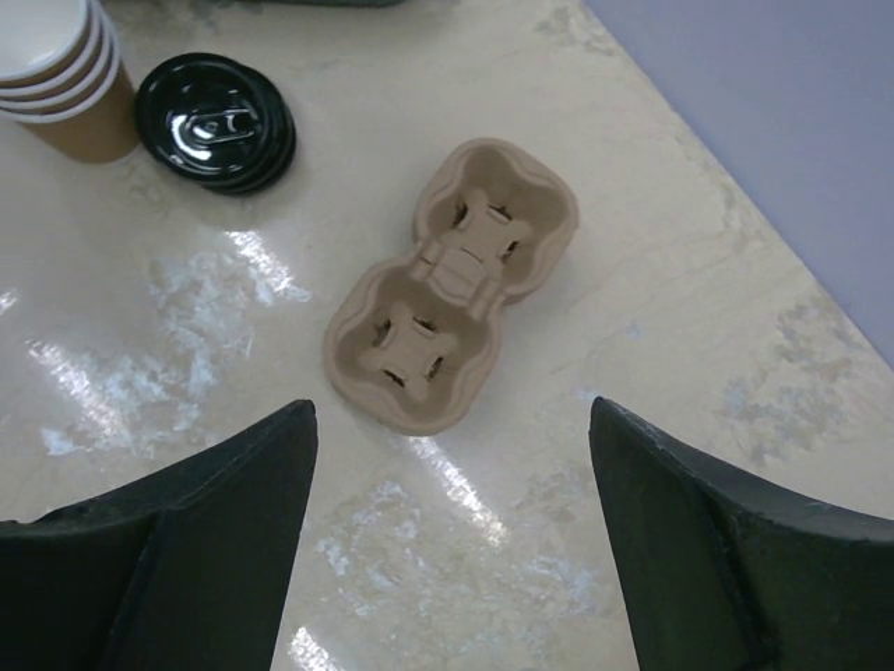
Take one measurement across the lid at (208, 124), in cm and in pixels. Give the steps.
Real size ≈ 8.8 cm
Edges: (183, 175), (239, 64)
Size in pixels = √((239 − 183)² + (175 − 64)²) = 124 px
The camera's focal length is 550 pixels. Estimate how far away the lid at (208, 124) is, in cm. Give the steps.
Depth = focal length × real size / size in pixels = 550 × 8.8 / 124 = 39.0 cm
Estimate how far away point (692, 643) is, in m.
0.084
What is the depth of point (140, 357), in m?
0.388
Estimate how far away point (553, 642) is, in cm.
41.7
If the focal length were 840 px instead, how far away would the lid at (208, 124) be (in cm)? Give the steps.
Depth = focal length × real size / size in pixels = 840 × 8.8 / 124 = 59.6 cm
